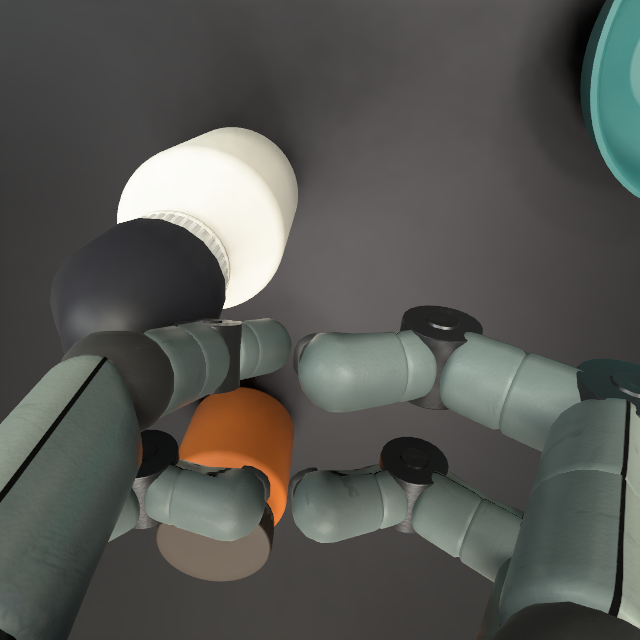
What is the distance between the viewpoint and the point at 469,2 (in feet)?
0.733

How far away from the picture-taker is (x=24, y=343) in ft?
1.042

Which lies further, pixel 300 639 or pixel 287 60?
pixel 300 639

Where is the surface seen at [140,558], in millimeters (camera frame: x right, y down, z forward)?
(-159, 212, 417)

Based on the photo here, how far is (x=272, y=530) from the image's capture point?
26.4 cm

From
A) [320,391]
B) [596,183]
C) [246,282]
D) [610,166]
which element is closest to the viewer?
[320,391]

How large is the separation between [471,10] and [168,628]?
0.558m

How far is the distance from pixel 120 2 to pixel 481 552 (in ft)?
0.896

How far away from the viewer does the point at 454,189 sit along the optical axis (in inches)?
10.37

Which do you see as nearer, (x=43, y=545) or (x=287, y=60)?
(x=43, y=545)

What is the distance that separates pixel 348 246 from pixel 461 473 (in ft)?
0.663

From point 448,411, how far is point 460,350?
26.1cm

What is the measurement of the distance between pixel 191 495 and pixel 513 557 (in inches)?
2.71

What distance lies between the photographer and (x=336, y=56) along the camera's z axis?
0.235 metres

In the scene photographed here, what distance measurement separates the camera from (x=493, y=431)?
13.41 inches

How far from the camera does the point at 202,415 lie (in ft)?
1.004

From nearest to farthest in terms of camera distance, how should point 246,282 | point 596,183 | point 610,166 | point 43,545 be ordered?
point 43,545, point 246,282, point 610,166, point 596,183

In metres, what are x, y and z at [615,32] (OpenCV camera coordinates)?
(0.135, -0.132, 0.215)

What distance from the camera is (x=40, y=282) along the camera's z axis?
29.6 centimetres

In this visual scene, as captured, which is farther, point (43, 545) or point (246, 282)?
point (246, 282)

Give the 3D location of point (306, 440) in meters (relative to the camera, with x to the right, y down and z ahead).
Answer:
(-0.010, 0.090, 0.349)

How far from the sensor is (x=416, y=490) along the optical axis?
4.15 inches

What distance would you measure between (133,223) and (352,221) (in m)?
0.163
